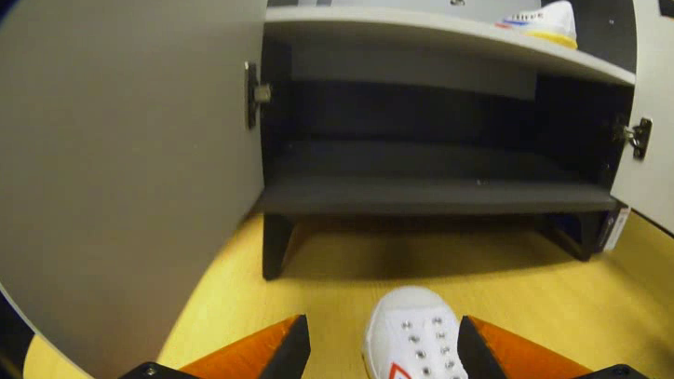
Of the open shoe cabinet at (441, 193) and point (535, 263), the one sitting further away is point (535, 263).
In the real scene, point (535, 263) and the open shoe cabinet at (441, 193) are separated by 21.9 centimetres, point to point.
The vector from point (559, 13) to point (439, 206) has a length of 29.5 centimetres.
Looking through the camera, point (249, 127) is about 23.3 centimetres away.
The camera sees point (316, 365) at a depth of 23.1 centimetres.
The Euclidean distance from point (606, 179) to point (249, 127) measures 45.4 centimetres.
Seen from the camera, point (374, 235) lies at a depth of 43.4 centimetres.
